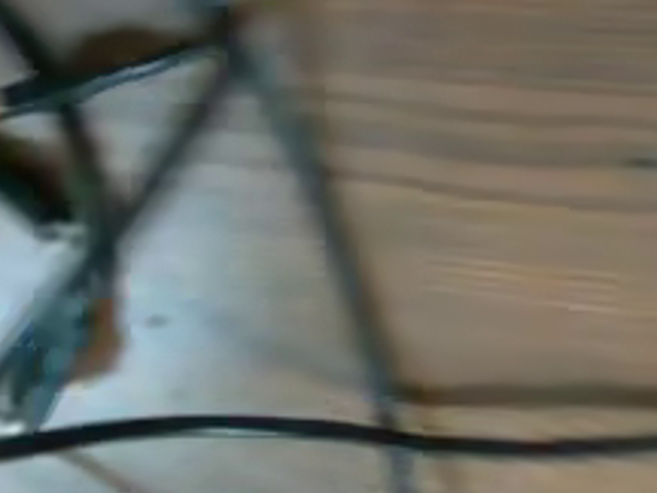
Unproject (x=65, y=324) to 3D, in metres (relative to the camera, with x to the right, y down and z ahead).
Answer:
(-0.079, 0.024, 0.325)

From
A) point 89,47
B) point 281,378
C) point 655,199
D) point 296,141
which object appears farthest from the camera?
point 281,378

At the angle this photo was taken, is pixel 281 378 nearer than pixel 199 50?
No

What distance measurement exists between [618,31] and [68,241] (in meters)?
0.185

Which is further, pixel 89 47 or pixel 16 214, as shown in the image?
pixel 16 214

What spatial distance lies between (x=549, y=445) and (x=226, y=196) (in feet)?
0.364

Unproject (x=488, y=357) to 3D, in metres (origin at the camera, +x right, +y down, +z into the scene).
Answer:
(0.043, 0.029, 0.259)

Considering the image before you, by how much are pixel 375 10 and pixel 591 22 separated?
5.2 centimetres

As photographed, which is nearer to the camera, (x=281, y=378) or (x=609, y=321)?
(x=609, y=321)

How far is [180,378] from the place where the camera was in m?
0.322

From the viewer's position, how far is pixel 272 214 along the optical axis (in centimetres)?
27.4

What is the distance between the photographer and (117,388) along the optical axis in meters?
0.340

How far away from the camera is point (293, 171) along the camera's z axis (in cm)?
26.4

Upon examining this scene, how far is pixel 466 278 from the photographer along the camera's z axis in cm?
25.1

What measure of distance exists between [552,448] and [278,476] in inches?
3.85

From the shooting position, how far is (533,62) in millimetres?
217

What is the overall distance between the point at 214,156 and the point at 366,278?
52mm

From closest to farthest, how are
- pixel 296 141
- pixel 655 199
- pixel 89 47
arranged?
pixel 655 199
pixel 296 141
pixel 89 47

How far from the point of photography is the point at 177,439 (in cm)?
33.6

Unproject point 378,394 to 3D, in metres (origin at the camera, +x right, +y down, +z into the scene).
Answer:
(0.015, 0.042, 0.283)

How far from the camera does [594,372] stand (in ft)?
0.799

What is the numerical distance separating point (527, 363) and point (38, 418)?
0.540 ft

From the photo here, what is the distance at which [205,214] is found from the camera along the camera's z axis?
0.286 meters
